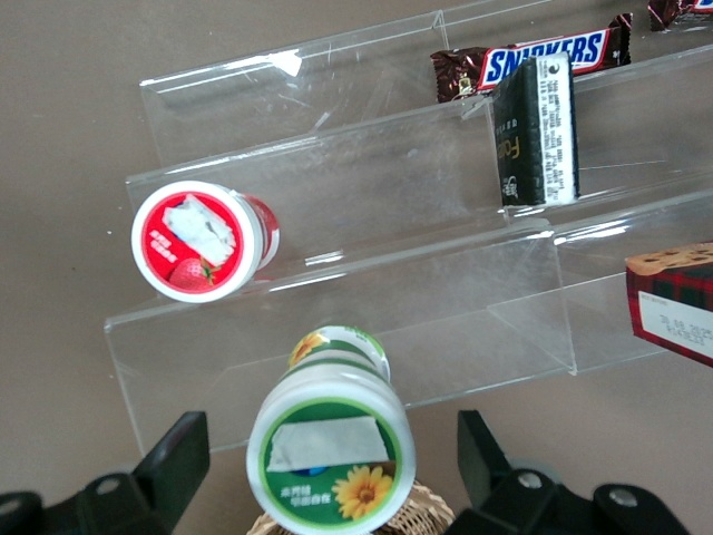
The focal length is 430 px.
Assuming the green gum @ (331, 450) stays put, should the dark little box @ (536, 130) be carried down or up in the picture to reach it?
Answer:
down
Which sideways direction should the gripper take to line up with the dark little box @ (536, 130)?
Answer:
right
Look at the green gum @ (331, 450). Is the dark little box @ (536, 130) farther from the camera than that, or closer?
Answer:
farther
